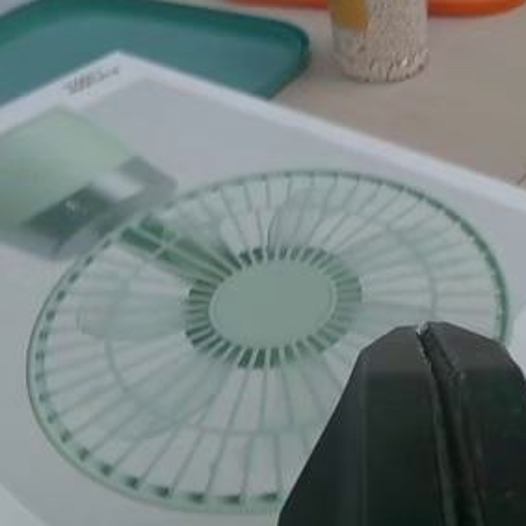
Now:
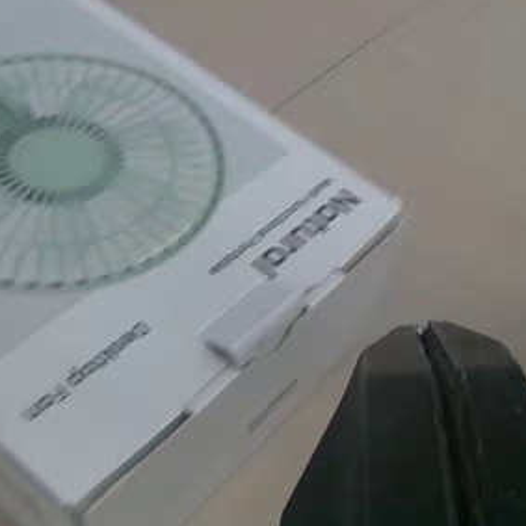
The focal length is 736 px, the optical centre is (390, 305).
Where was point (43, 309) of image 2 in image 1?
out of view
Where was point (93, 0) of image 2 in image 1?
[279, 110]
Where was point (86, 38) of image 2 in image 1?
[280, 150]
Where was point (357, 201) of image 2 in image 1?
out of view
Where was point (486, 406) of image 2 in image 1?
on the gripper
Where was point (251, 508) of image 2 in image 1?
out of view
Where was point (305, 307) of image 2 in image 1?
out of view
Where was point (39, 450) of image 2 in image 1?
out of view
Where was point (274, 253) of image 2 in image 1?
out of view
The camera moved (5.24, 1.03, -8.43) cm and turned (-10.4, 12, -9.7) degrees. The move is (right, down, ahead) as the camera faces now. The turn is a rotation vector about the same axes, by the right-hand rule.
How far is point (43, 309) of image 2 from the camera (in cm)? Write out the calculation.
Match in image 1: out of view, so can't triangulate
Depth by eye: about 21.4 cm
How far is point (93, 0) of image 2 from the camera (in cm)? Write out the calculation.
Match in image 1: (279, 110)
Lens distortion: small
Corrected for the turn = (279, 110) rotated by (10.4, -12, 9.7) degrees = (152, -90)
Parallax in y = -90 - 0 = -90 px
Pixels from centre = -90 - 305 = -395 px
Depth = (focal length * move down - pixels from centre * move ahead) / parallax = (736 * 1.03 - (-395) * (-8.43)) / (-90) = (758.08 - 3329.85) / (-90) = -2571.77 / (-90) = 28.6 cm
